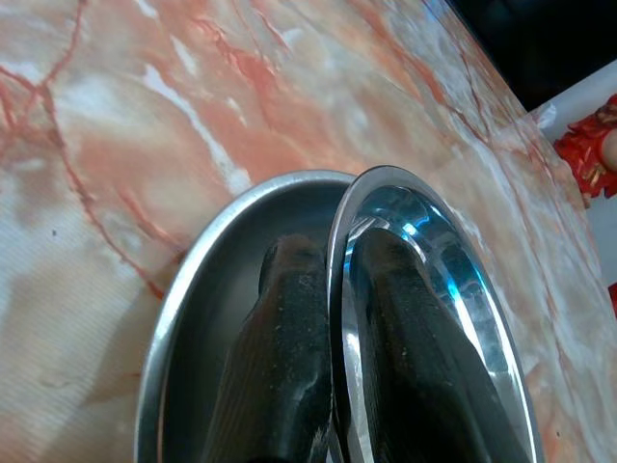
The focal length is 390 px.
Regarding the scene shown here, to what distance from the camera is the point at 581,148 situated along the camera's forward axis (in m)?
1.268

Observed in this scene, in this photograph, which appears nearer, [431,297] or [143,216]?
[431,297]

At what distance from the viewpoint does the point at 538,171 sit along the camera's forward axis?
1.892ft

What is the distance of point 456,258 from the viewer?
0.607 feet

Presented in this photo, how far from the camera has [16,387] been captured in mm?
97

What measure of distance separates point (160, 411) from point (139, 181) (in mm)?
82

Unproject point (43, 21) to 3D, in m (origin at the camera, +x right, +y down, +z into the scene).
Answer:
(-0.104, -0.081, 0.150)

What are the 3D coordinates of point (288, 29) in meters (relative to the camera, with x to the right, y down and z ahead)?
(-0.017, -0.139, 0.268)

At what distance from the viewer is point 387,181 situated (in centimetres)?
14.0

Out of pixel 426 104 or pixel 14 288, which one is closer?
pixel 14 288

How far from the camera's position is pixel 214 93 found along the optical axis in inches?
7.60

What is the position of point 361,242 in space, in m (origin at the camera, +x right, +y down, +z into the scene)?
(0.012, 0.003, 0.098)

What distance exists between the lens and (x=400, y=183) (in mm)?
149

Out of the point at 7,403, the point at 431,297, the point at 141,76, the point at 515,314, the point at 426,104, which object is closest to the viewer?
the point at 431,297

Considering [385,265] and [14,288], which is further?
[14,288]

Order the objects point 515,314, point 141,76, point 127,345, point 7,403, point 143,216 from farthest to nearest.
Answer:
1. point 515,314
2. point 141,76
3. point 143,216
4. point 127,345
5. point 7,403

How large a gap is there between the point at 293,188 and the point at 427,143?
0.198m

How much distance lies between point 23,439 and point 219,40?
7.78 inches

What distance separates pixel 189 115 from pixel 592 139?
1.455 m

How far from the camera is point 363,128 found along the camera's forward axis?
0.275m

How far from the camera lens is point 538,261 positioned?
0.397 metres

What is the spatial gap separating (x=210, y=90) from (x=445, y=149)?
0.796ft

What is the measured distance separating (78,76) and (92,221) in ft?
0.206
